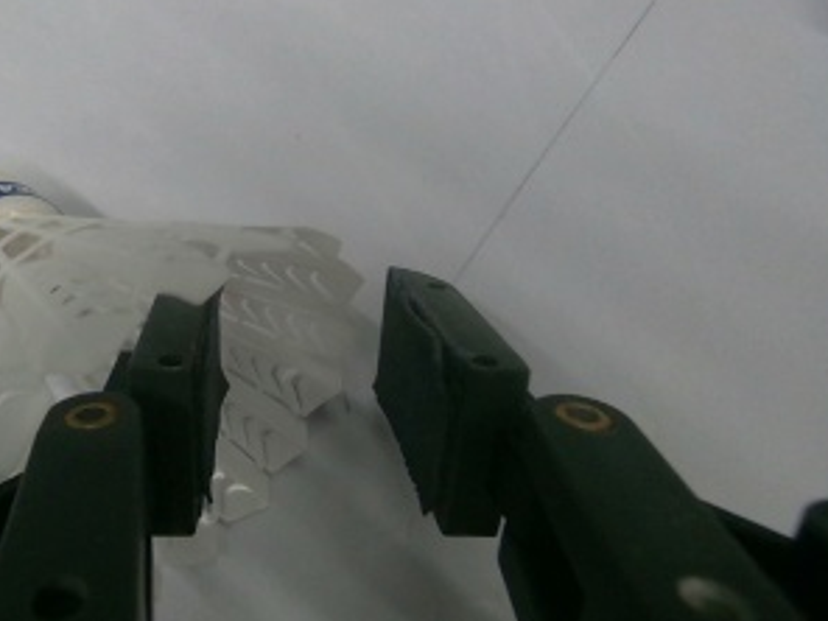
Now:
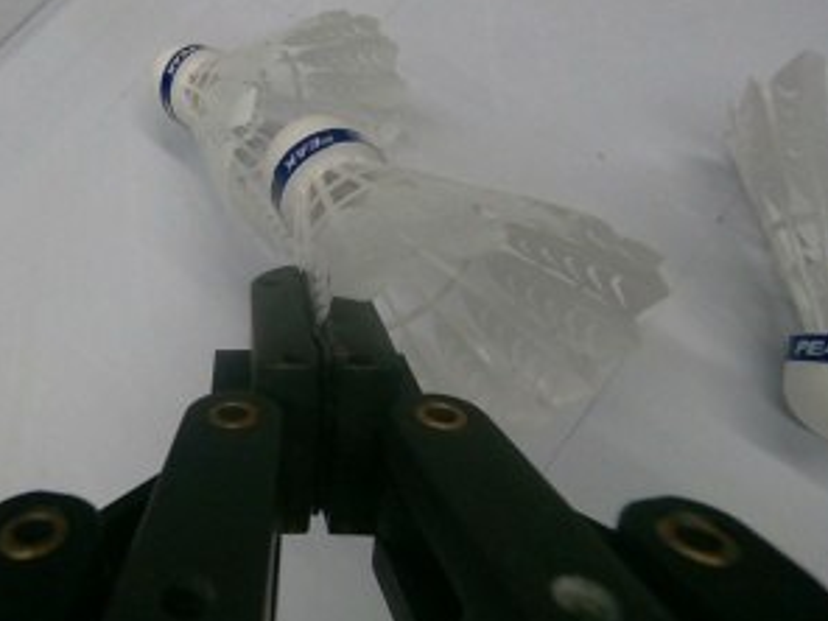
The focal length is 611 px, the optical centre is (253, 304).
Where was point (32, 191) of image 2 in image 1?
out of view
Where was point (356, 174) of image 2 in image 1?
moved
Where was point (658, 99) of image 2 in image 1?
out of view
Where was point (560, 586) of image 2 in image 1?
on the gripper
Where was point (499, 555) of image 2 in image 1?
on the gripper
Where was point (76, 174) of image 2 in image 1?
out of view
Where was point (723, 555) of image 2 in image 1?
on the gripper
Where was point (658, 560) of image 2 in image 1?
on the gripper
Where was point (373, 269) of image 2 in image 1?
moved
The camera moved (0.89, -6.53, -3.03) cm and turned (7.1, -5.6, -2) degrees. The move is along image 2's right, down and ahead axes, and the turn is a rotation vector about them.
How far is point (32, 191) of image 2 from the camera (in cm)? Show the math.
In image 1: out of view, so can't triangulate
Estimated depth ≈ 21.4 cm
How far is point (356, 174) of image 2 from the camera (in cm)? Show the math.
In image 1: it moved, so can't triangulate
Estimated depth ≈ 11.4 cm
